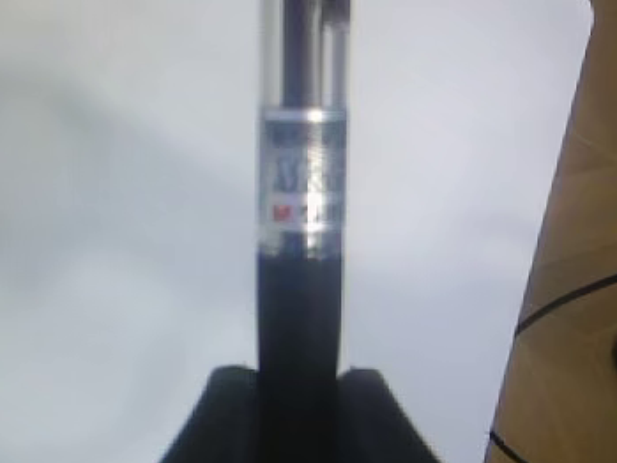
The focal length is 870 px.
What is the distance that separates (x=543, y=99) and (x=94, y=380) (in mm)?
372

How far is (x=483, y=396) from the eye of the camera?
1.585ft

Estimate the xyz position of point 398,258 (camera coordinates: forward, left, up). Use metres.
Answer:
(0.492, -0.051, -0.015)

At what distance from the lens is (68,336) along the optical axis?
389 millimetres

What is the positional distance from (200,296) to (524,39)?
32.9cm

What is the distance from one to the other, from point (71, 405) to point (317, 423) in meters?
0.29

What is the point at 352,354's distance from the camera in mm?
454

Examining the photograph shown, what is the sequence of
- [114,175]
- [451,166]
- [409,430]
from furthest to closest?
1. [451,166]
2. [114,175]
3. [409,430]

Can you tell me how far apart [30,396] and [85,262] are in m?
0.07

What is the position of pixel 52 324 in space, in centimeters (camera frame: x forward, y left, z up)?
(38.8, 11.5, -4.2)

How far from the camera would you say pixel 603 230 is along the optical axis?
1.87 m

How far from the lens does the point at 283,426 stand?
10.8 centimetres

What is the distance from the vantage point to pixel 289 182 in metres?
0.10

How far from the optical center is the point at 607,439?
5.291ft

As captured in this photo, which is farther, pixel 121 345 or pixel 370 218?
pixel 370 218

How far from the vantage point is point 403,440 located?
3.84 inches

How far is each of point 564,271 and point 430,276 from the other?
4.430 feet

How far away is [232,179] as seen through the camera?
0.46m

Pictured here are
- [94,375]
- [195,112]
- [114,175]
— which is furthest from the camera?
[195,112]

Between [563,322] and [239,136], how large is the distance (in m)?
1.33

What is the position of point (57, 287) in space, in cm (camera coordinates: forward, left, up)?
(39.5, 11.5, -2.5)

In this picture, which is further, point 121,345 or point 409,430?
point 121,345

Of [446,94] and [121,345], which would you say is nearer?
[121,345]
